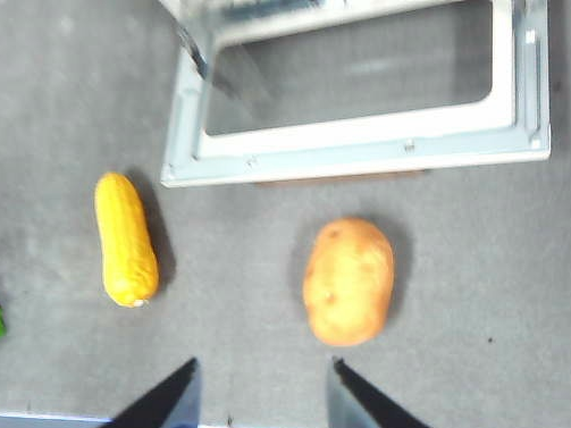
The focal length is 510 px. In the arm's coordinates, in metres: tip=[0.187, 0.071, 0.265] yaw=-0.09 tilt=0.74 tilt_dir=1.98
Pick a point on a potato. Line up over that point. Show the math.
Potato: at (350, 269)
Spot straight below the gripper: (410, 397)
Offset right in the image ≈ -0.025 m
Offset up in the image ≈ 0.081 m
Image right, in the arm's axes = (cos(yaw), sin(yaw)) = (cos(-0.09), sin(-0.09)) = (0.996, -0.090)
Image up, in the arm's axes = (-sin(yaw), cos(yaw)) = (0.090, 0.996)
Move = offset right × image right + offset up × image up = -0.025 × (0.996, -0.090) + 0.081 × (0.090, 0.996) = (-0.018, 0.083) m
New position = tip + move = (0.187, 0.071) + (-0.018, 0.083) = (0.169, 0.154) m
Distance to move = √((-0.018)² + 0.083²) = 0.085 m
Already lined up (within 0.02 m)? 0.085 ≥ 0.02, so no
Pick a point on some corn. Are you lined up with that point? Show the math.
Corn: at (128, 256)
Spot straight below the gripper: (410, 397)
Offset right in the image ≈ -0.223 m
Offset up in the image ≈ 0.115 m
Image right, in the arm's axes = (cos(yaw), sin(yaw)) = (cos(-0.09), sin(-0.09)) = (0.996, -0.090)
Image up, in the arm's axes = (-sin(yaw), cos(yaw)) = (0.090, 0.996)
Move = offset right × image right + offset up × image up = -0.223 × (0.996, -0.090) + 0.115 × (0.090, 0.996) = (-0.212, 0.135) m
New position = tip + move = (0.187, 0.071) + (-0.212, 0.135) = (-0.025, 0.206) m
Distance to move = √((-0.212)² + 0.135²) = 0.251 m
Lined up (within 0.02 m)? 0.251 ≥ 0.02, so no
